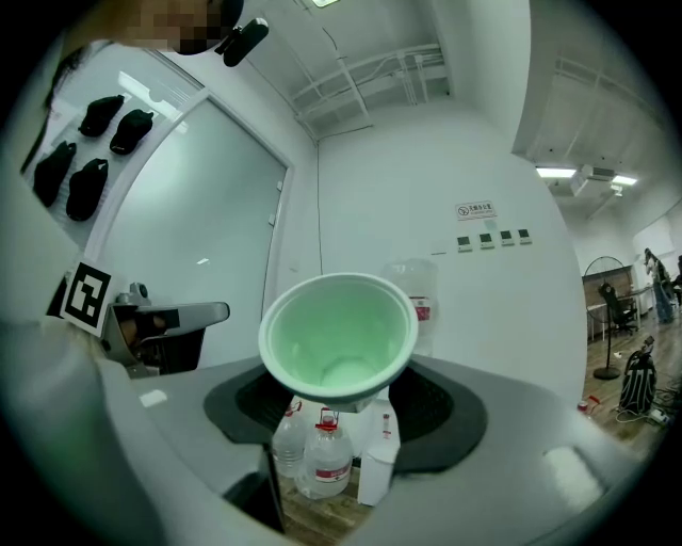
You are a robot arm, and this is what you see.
Looking at this photo, what's the depth of point (378,300)? [inches] Digits only.
=> 4.0
Where in the image do you see a small sign, and how far from the camera (in inches)? Don't guess: give "can't see it" if it isn't shown.
=> (475,212), 32.1 inches
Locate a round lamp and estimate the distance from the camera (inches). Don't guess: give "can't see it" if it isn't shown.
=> can't see it
Of point (226,323) and point (444,150), which is a longer way from the camera?
=> point (444,150)
